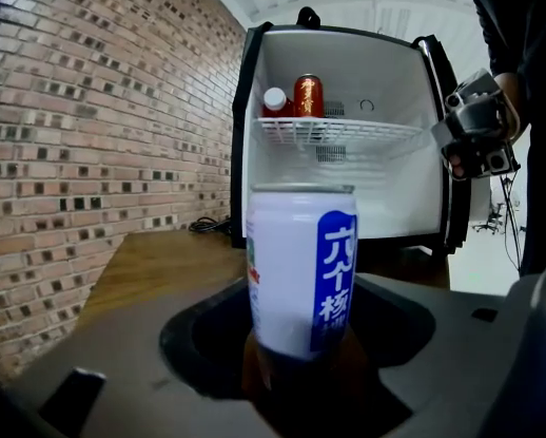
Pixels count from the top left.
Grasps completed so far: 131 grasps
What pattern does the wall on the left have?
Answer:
A brick pattern
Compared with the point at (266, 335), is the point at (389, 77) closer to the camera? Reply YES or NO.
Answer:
NO
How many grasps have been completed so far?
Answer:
131 grasps
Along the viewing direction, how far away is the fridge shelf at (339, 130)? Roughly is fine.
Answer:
Roughly 0.30 m.
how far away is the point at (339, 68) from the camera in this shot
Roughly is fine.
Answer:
About 0.29 m from the camera.
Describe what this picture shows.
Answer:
A white and blue drink can is held close to the camera in front of a small open fridge with drinks on its shelf, beside a brick wall.
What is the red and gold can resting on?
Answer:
The red and gold can is resting on the white wire shelf inside the open fridge.
